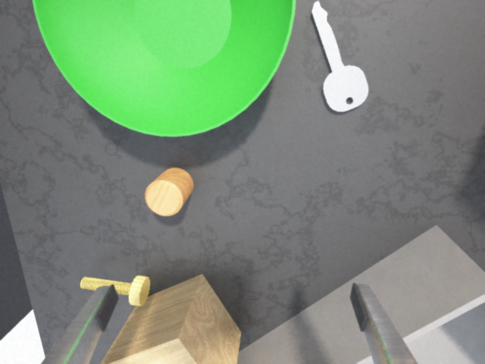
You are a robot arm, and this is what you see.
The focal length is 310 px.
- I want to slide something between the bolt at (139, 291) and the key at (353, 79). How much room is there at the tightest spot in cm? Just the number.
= 16.1
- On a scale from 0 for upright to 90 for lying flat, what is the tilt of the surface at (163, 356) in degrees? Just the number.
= 90
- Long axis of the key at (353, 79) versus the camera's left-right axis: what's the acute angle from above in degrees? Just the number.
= 66
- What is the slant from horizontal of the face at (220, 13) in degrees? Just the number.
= 0
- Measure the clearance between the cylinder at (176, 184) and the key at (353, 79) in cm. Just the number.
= 9.0
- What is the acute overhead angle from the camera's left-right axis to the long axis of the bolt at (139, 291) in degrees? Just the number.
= 5
